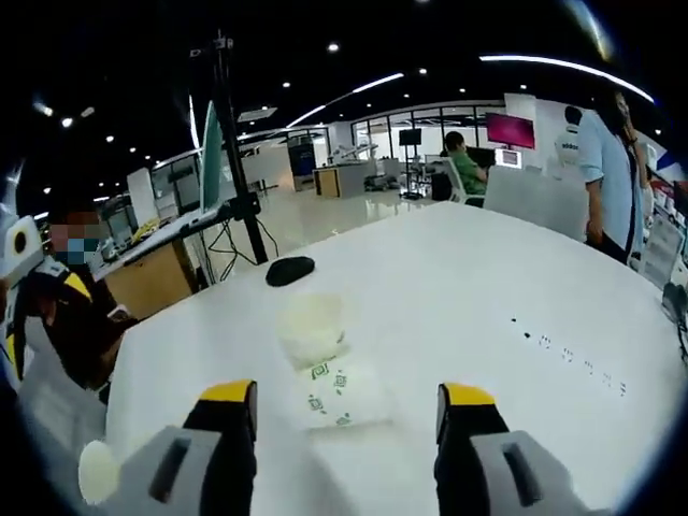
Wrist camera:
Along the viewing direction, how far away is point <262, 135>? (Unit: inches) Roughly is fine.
about 194 inches

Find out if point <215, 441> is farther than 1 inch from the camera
yep

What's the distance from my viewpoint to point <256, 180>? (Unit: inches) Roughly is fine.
about 202 inches

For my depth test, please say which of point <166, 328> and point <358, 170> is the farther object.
point <358, 170>

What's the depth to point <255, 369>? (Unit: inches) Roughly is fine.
about 10 inches

